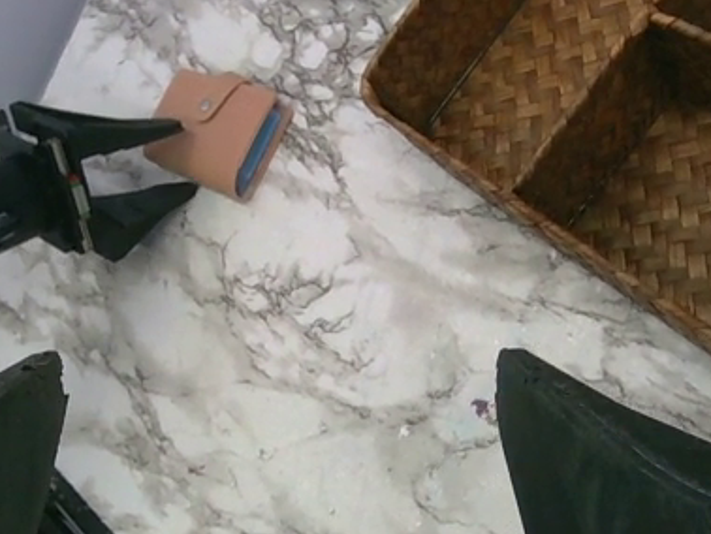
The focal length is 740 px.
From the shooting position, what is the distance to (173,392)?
503 millimetres

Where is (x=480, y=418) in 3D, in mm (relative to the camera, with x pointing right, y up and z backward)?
(65, -79, -389)

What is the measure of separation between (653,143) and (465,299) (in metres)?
0.123

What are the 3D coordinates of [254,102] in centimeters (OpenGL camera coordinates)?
(-6.9, 11.2, -50.0)

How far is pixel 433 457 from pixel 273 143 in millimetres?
236

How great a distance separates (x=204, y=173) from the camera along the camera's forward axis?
0.509 metres

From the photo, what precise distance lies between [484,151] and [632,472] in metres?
0.349

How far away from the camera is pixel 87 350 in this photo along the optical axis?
22.02 inches

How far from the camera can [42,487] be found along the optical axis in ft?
0.434

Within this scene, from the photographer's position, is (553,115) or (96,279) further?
(96,279)

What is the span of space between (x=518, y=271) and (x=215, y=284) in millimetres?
213

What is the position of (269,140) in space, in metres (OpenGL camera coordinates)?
(-0.059, 0.087, -0.502)

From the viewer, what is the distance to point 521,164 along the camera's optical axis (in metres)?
0.409

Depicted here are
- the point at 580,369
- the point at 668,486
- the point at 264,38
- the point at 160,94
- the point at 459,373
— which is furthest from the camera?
the point at 160,94

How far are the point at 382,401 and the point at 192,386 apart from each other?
0.482 ft

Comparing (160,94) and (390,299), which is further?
(160,94)

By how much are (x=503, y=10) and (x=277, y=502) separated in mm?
316

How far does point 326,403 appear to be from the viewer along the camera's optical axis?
0.439 m

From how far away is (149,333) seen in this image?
529mm

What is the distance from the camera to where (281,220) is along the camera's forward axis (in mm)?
490

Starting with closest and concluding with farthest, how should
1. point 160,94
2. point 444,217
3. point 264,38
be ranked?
point 444,217 → point 264,38 → point 160,94

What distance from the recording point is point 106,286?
1.855 feet

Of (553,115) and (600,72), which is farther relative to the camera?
(553,115)
